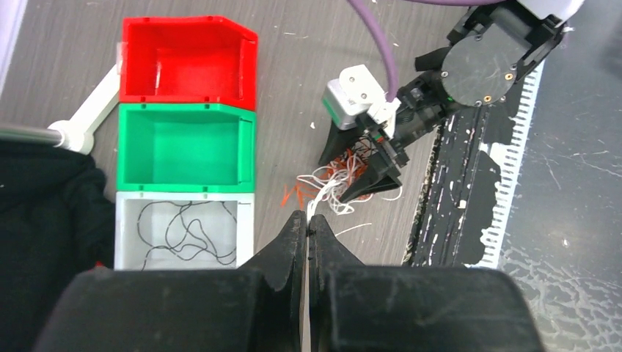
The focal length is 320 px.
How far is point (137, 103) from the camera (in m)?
0.43
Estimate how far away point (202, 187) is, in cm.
42.6
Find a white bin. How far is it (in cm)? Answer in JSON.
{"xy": [197, 220], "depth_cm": 50.0}
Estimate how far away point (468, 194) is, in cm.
49.3
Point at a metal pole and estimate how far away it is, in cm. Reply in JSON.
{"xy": [14, 133], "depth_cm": 38.4}
